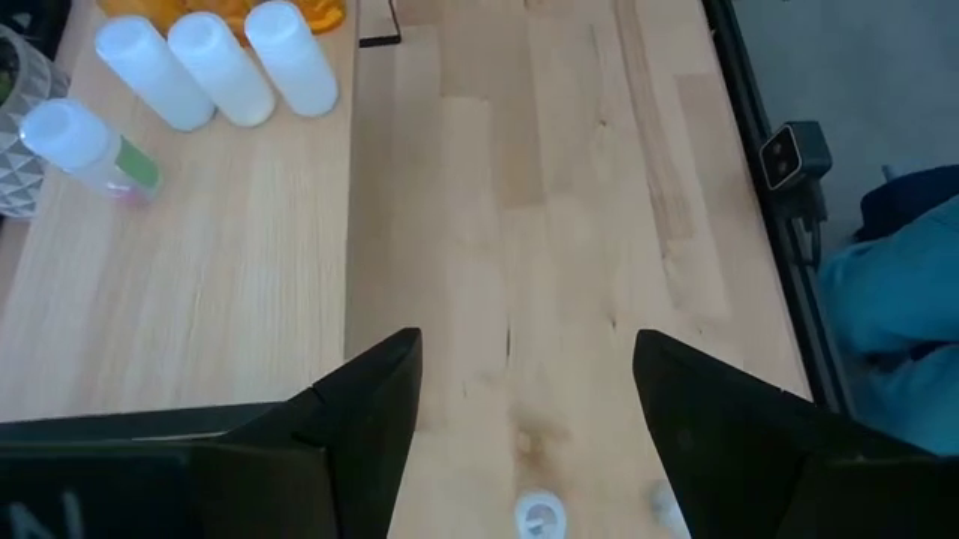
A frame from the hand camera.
Q: Report the distance the white bottle seen at (285, 44) lies ahead of the fingertips along the gripper's heading. Round it.
A: 8 inches.
Q: fingertip offset to the small bottle seen at (65, 134) in gripper frame? Round it.
A: Left 9 inches / up 2 inches / forward 6 inches.
Q: For alignment with the white bottle seen at (285, 44), is a left correction of the hand required? Write 1 for yes and 0 for no.
A: 1
Q: Homework: in the wrist camera image, how far above or below the gripper axis is the white bottle seen at (285, 44)? Round it.
A: Up 3 inches.
